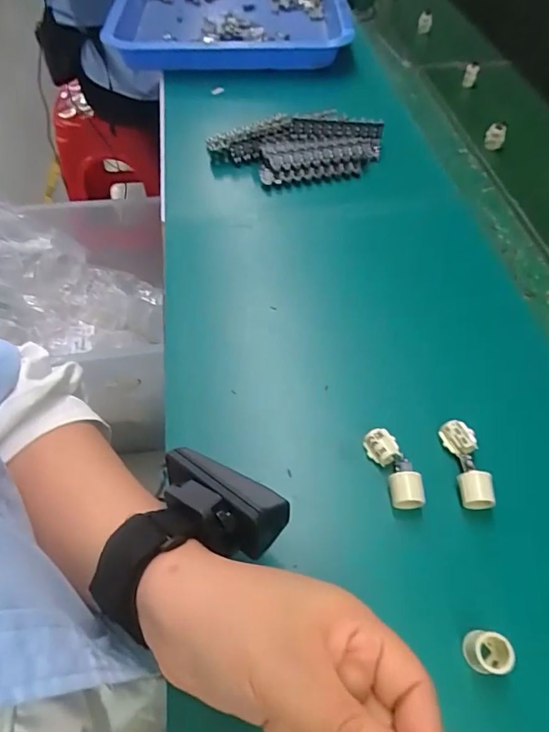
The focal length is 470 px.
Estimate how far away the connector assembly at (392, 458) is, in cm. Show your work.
Endpoints: (376, 428), (416, 509)
Actual size ≈ 5.9 cm
Size in pixels = √((416 − 376)² + (509 − 428)²) = 90 px
Depth = focal length × actual size / size in pixels = 470 × 5.9 / 90 = 30.8 cm
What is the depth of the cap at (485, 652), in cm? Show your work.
Endpoints: (462, 652), (515, 652)
Actual size ≈ 2.8 cm
Size in pixels = 515 − 462 = 53 px
Depth = focal length × actual size / size in pixels = 470 × 2.8 / 53 = 24.8 cm
